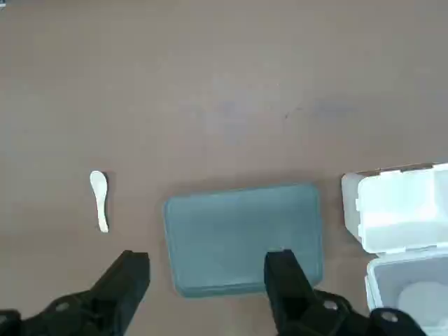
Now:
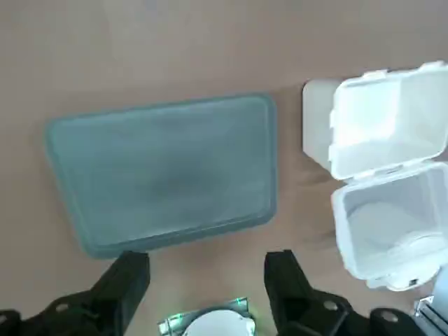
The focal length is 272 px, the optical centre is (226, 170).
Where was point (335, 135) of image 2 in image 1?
[362, 217]
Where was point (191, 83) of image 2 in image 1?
[257, 176]
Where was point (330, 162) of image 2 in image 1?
[360, 237]
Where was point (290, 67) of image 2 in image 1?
[330, 164]
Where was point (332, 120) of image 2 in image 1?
[357, 205]
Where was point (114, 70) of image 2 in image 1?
[209, 169]
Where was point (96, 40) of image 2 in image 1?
[200, 152]
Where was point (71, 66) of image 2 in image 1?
[185, 167]
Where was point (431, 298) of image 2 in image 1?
out of view
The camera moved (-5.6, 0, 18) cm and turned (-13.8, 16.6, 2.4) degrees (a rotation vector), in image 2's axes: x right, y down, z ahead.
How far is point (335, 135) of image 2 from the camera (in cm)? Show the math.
Match in image 1: (362, 217)
Lens distortion: small
With the camera's turn undone = (362, 217) rotated by (13.8, -16.6, -2.4) degrees = (273, 146)
Parallax in x = 273 - 335 = -62 px
Pixels from centre = 273 - 226 = 47 px
Depth = (focal length * move right - pixels from centre * move ahead) / parallax = (272 * (-5.6) - 47 * 18) / (-62) = (-1523.2 - 846) / (-62) = -2369.2 / (-62) = 38.2 cm
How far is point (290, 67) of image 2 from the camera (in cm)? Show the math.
Match in image 1: (330, 164)
Lens distortion: small
With the camera's turn undone = (330, 164) rotated by (13.8, -16.6, -2.4) degrees = (247, 96)
Parallax in x = 247 - 290 = -43 px
Pixels from centre = 247 - 226 = 21 px
Depth = (focal length * move right - pixels from centre * move ahead) / parallax = (272 * (-5.6) - 21 * 18) / (-43) = (-1523.2 - 378) / (-43) = -1901.2 / (-43) = 44.2 cm
